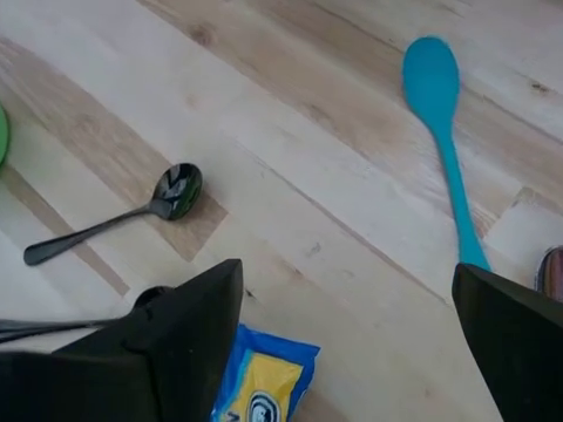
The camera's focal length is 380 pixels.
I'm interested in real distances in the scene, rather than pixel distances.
Euclidean distance pixel (123, 110) to pixel (473, 199):
0.28 metres
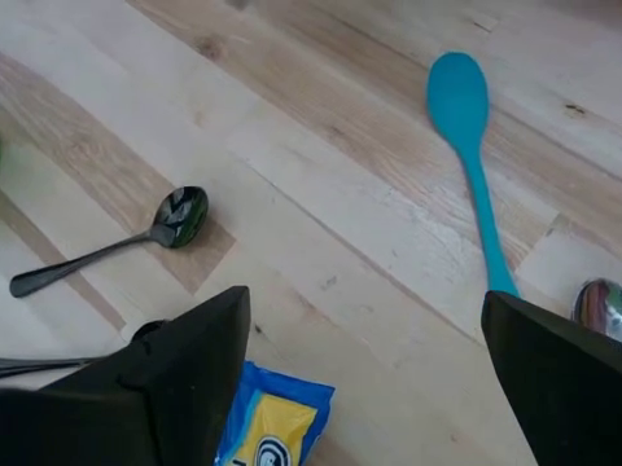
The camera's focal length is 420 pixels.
Euclidean distance the teal spoon @ (469, 154) to pixel (74, 326):
0.29 metres
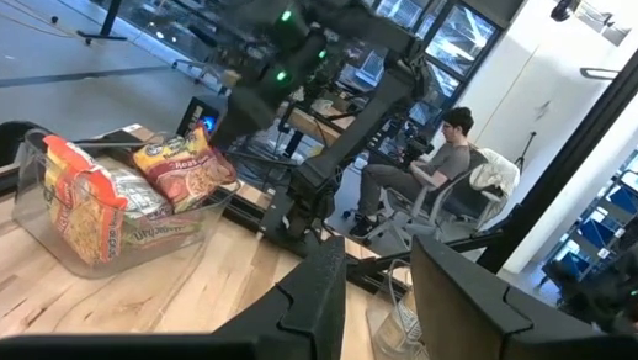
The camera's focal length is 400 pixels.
Euclidean distance pixel (594, 244) to pixel (500, 137):
1.50 metres
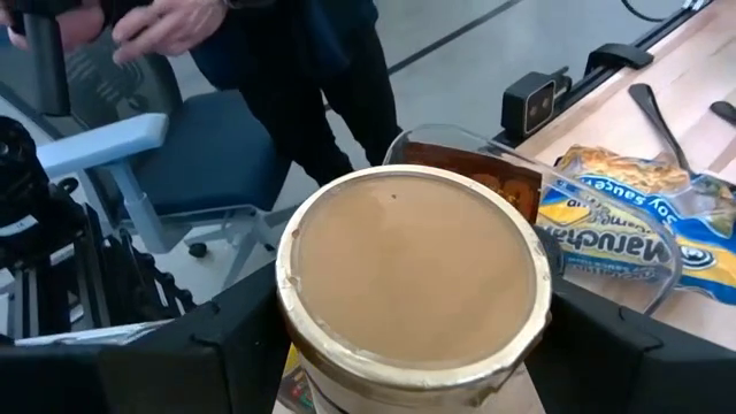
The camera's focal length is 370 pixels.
Euclidean distance pixel (193, 79) to the noodle cup @ (413, 280):
1.51 metres
